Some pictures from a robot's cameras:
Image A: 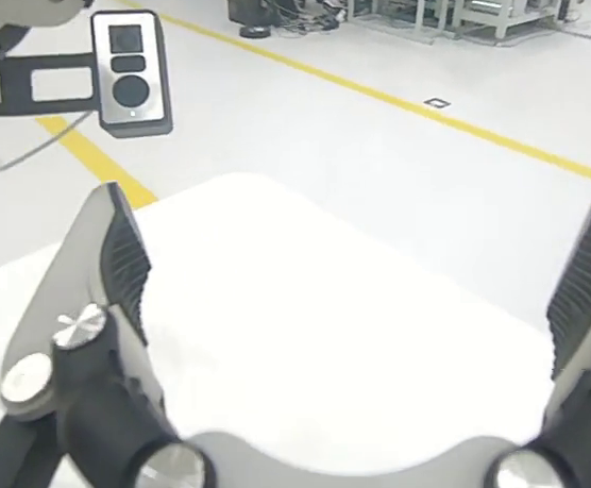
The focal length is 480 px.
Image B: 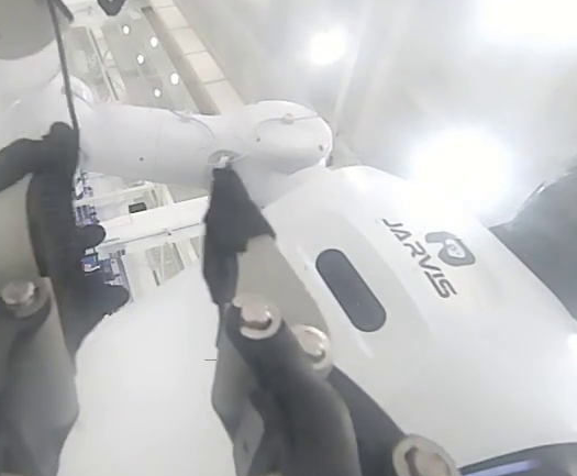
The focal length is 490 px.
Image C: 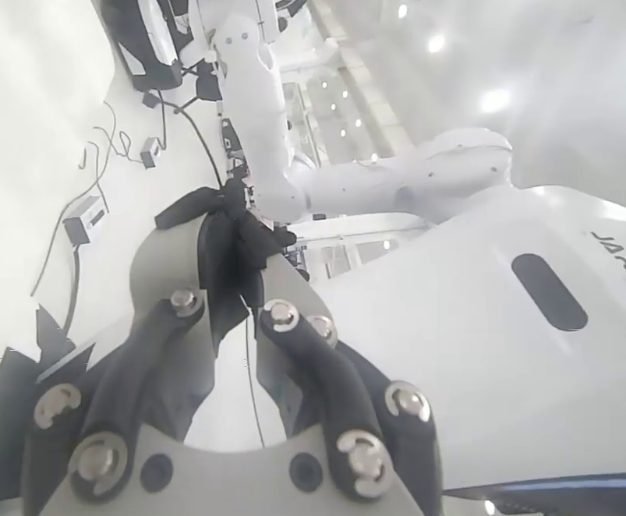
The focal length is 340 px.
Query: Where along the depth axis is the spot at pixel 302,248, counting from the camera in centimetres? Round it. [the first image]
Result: The depth is 56 cm.
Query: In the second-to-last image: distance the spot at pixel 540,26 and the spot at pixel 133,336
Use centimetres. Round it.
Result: I get 433 cm.
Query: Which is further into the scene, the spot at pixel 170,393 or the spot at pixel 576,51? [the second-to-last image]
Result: The spot at pixel 576,51 is further away.
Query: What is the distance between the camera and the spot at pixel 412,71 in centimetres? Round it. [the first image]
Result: 293 cm, roughly.
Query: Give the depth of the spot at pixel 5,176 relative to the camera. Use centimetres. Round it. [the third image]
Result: 29 cm or so.
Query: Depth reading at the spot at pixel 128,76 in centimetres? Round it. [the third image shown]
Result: I'd estimate 211 cm.
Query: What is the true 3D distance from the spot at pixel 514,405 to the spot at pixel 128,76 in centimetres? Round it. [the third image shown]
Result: Around 268 cm.
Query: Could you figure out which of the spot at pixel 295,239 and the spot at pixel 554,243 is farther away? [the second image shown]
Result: the spot at pixel 554,243
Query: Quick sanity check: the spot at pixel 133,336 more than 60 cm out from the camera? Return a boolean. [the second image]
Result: false
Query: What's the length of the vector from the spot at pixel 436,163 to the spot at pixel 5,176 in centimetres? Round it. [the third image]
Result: Looks like 53 cm.
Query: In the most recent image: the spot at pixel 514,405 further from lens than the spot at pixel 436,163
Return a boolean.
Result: false
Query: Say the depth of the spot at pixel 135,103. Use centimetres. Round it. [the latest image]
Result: Close to 220 cm.
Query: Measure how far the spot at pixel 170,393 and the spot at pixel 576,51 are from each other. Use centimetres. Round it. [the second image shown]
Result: roughly 428 cm
